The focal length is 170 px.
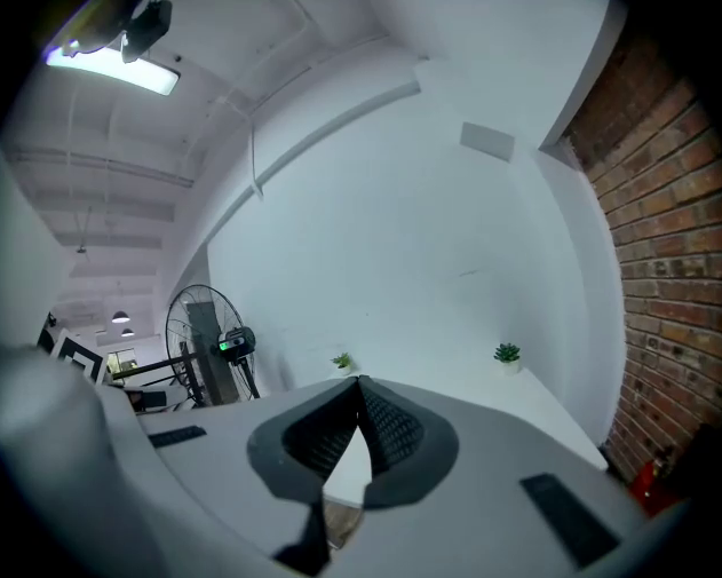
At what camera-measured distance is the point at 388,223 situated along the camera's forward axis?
0.719 m

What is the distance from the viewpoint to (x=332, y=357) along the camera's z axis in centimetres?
85.1

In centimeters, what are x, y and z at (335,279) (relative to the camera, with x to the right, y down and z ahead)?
(-12.1, -4.4, 82.7)

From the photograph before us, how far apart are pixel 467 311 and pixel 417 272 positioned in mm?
252

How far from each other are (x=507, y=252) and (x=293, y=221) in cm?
105.3

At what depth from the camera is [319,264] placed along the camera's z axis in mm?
861

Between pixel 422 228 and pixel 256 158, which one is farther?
pixel 256 158

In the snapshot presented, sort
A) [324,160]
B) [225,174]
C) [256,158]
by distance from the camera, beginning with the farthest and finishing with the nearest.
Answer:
[225,174]
[256,158]
[324,160]

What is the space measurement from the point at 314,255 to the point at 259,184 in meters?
0.761

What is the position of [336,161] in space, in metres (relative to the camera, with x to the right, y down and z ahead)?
(-0.129, -0.683, 0.806)

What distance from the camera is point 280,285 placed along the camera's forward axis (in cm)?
97.3

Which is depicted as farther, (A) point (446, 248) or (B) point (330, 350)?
(B) point (330, 350)

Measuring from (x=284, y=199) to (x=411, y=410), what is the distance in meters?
1.181

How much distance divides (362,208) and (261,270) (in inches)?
29.88

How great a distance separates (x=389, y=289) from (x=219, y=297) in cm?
153.2

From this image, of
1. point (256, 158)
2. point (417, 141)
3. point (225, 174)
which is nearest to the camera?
point (417, 141)

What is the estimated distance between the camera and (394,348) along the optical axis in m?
0.727

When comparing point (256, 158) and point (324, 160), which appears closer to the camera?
point (324, 160)

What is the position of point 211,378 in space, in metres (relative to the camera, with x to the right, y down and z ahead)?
(-1.737, 1.032, 1.495)

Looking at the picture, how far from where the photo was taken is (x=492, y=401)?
0.431 metres

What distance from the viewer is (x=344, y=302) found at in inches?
32.03

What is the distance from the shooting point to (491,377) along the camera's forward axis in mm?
473

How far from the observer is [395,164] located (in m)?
0.692
